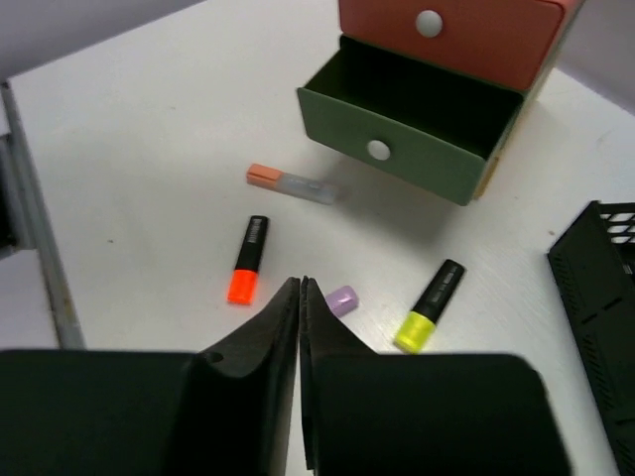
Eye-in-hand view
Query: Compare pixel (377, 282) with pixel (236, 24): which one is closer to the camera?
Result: That would be pixel (377, 282).
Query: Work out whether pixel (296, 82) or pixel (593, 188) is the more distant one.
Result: Pixel (296, 82) lies farther out.
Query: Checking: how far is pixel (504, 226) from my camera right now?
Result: Roughly 16.9in.
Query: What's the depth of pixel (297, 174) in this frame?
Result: About 19.3in.
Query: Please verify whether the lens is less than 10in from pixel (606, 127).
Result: No.
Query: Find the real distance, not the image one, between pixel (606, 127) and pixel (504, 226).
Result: About 8.4in.
